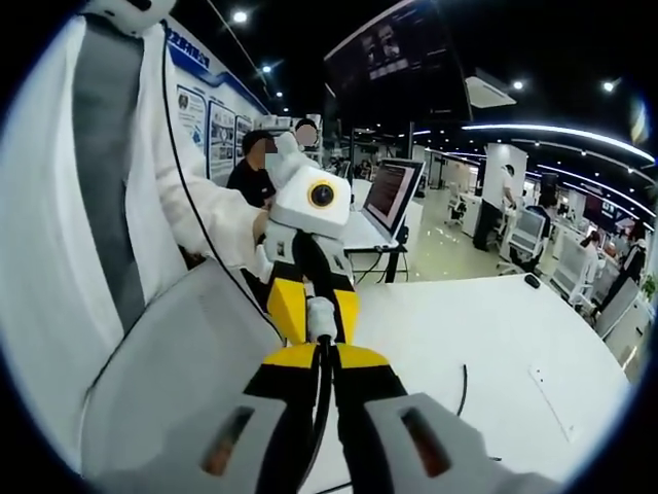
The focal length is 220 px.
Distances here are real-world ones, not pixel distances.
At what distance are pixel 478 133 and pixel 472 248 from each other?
3501mm

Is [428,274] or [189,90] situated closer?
[189,90]

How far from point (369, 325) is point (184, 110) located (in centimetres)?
234.8

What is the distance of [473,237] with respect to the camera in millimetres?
3350

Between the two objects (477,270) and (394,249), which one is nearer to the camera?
(394,249)

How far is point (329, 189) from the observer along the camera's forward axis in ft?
0.61

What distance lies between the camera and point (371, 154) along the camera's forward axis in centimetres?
466.1

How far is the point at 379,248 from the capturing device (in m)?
0.58

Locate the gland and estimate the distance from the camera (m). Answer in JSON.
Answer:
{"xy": [321, 318], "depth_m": 0.131}

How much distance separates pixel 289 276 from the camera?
153 millimetres

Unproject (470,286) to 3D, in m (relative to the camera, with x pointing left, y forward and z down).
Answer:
(-0.522, 0.671, 0.141)

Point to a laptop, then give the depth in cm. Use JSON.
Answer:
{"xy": [396, 201], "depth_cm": 61.3}

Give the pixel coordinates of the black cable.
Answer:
[323,393]

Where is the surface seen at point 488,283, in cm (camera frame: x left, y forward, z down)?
(-64.2, 69.2, 14.1)

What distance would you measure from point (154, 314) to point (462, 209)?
4.72 m

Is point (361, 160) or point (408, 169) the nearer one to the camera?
point (408, 169)

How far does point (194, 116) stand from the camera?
64.46 inches

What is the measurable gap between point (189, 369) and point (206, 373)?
1.07 inches

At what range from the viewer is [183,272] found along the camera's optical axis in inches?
10.00

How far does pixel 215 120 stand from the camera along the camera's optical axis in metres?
2.08
